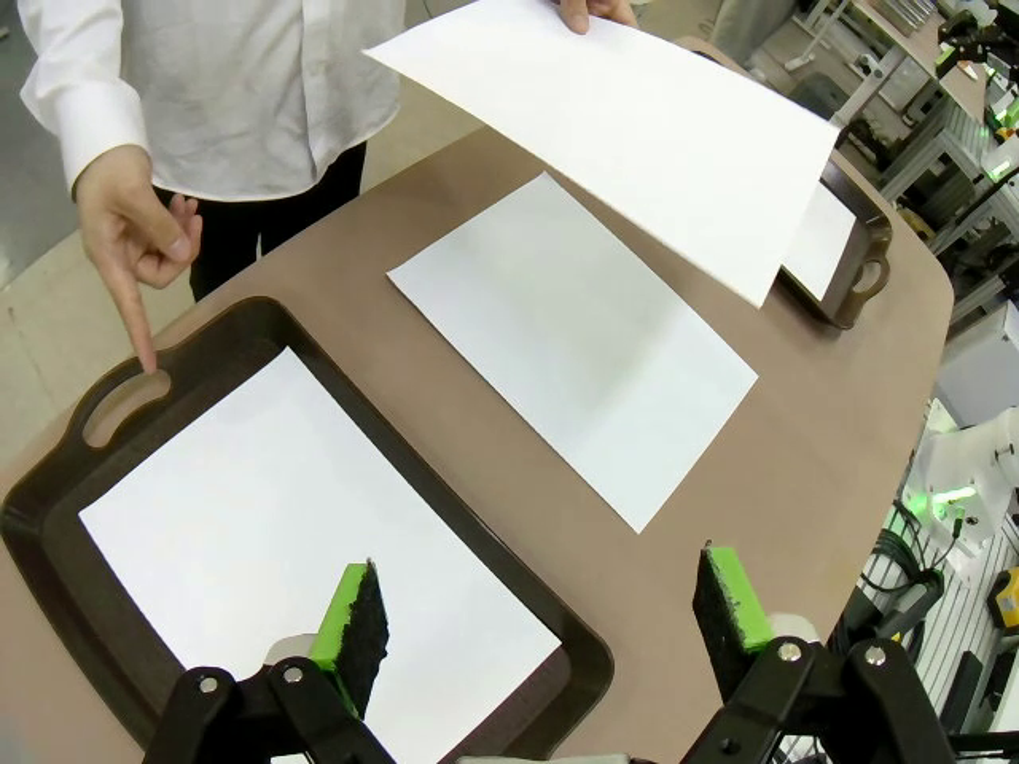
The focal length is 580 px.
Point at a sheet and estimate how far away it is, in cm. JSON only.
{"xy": [691, 150], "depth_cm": 33.2}
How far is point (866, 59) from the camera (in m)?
3.002
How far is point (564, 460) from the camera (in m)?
0.447
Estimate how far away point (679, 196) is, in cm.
31.0
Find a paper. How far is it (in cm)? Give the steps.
Position in the image: (581, 338)
Edge pixels: (467, 223), (700, 456)
Apparent size = sqrt((700 - 467)^2 + (456 - 223)^2) = 330 px
Actual size: about 29.4 cm
Depth = focal length * actual size / apparent size = 580 * 29.4 / 330 = 51.7 cm
